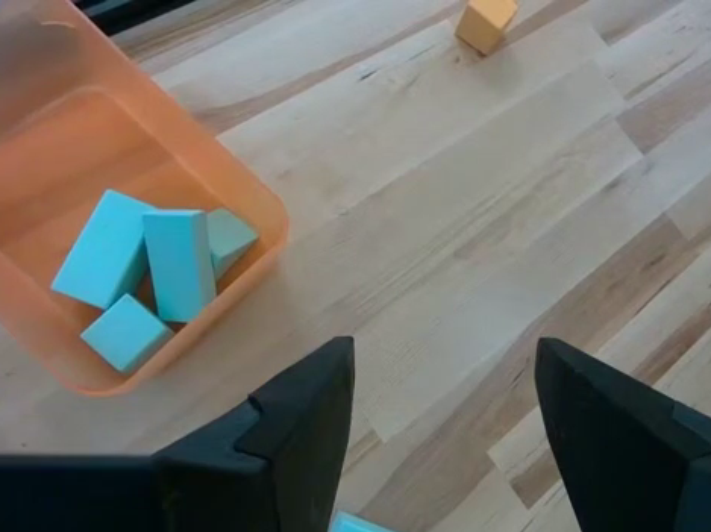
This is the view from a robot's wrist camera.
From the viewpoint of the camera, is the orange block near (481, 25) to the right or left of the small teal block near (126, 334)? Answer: Right
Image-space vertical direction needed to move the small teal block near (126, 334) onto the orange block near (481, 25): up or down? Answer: Up
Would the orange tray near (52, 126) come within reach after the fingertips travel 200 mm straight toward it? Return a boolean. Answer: False
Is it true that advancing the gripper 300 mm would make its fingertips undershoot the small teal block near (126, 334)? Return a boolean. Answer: False
